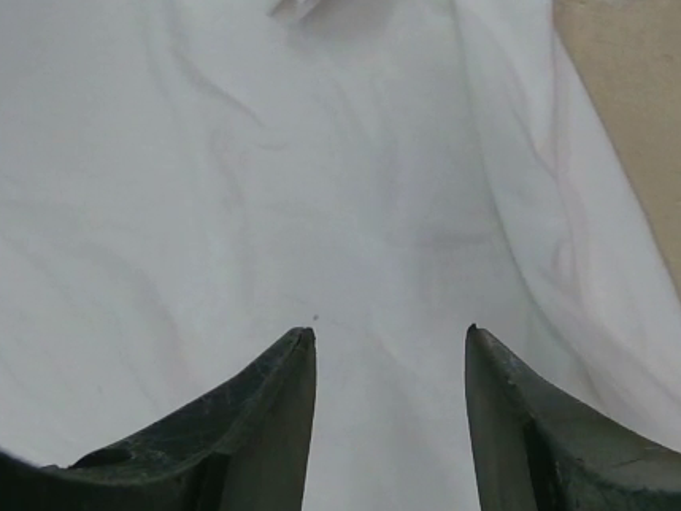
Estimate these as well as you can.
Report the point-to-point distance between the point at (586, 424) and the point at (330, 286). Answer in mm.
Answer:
161
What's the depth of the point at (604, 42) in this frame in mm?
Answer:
215
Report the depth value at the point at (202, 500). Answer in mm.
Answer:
64
